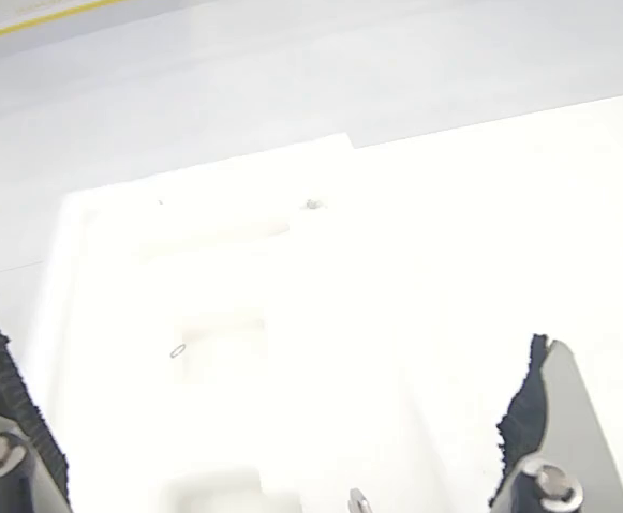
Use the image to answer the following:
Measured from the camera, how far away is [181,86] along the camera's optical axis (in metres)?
1.807

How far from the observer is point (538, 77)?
1.559 meters

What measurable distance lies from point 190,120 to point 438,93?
0.753 meters

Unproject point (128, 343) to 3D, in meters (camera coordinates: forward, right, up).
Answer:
(0.252, -0.093, -0.044)

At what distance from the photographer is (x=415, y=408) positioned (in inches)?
8.33

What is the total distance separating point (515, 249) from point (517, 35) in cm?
165.7

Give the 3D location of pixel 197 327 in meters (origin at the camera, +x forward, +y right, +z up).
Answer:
(0.258, -0.058, -0.036)

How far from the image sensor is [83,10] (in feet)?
7.977

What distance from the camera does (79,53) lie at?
210.7cm

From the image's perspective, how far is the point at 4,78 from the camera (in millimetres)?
2062

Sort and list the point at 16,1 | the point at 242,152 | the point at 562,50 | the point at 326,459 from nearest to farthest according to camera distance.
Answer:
the point at 326,459, the point at 242,152, the point at 562,50, the point at 16,1

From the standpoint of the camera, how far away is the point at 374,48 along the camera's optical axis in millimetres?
1789

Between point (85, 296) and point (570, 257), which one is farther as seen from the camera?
point (570, 257)

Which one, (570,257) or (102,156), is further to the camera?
(102,156)

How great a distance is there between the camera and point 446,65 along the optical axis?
1665 millimetres

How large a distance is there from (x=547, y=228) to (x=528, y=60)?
4.906 feet

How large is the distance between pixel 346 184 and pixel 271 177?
1.89 inches

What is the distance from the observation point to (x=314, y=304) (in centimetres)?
25.6

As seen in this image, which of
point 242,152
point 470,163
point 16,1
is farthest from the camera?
point 16,1

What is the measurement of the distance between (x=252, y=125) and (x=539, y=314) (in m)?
1.398

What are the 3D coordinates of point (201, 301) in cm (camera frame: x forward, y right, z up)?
(26.9, -5.9, -2.4)

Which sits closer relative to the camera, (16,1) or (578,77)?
(578,77)
